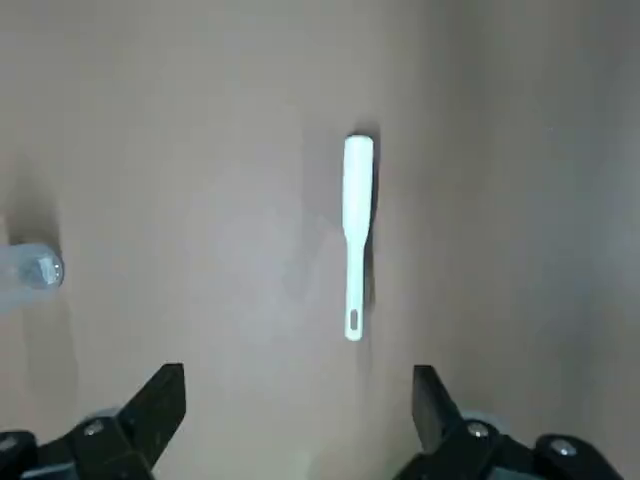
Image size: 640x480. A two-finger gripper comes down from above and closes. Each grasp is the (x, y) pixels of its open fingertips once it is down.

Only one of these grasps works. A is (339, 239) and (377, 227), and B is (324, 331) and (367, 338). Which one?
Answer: A

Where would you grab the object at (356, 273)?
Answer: [[338, 233], [373, 234]]

